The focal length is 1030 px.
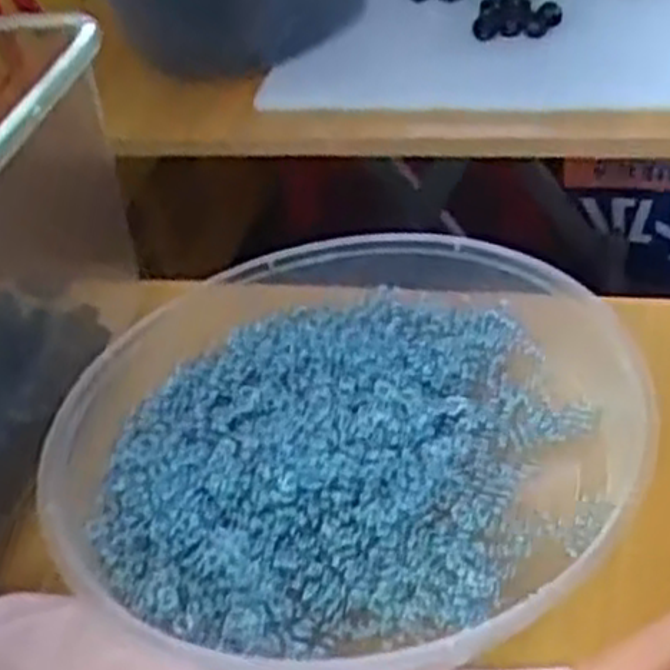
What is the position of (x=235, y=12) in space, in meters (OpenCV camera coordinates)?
(-0.071, -0.233, 0.781)

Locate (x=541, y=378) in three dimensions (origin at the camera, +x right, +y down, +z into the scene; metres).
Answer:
(0.090, 0.019, 0.443)

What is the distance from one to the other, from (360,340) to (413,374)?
3.2 cm

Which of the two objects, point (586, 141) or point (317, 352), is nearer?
point (317, 352)

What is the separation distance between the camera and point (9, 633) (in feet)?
1.27

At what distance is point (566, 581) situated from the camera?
325 mm

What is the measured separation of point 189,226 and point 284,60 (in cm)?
34.2

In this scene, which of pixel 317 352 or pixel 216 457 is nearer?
pixel 216 457

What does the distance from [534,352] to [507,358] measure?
0.042 feet

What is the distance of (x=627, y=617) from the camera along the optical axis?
49.4 centimetres

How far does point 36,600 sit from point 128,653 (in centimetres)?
4.9

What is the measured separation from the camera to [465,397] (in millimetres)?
434

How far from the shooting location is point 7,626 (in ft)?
1.28

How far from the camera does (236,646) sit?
0.36 meters

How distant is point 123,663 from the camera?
36.3cm

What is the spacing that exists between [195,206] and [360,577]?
0.79 meters

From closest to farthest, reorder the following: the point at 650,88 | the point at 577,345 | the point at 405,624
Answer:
the point at 405,624
the point at 577,345
the point at 650,88

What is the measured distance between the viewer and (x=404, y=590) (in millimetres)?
363

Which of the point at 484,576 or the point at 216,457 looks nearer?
the point at 484,576

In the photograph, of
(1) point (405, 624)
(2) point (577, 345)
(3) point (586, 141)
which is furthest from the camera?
(3) point (586, 141)

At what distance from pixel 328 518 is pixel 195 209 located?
76.8cm

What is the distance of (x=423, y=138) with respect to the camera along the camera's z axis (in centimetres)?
69.9

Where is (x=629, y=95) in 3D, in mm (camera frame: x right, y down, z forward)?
(265, -215, 930)
